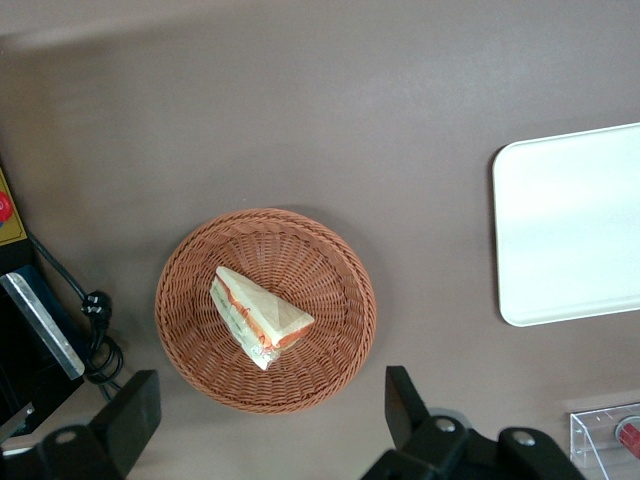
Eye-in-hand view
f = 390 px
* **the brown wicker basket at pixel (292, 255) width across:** 11.4in
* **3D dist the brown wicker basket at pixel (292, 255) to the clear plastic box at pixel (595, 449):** 23.1in
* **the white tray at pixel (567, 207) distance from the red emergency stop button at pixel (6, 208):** 28.5in
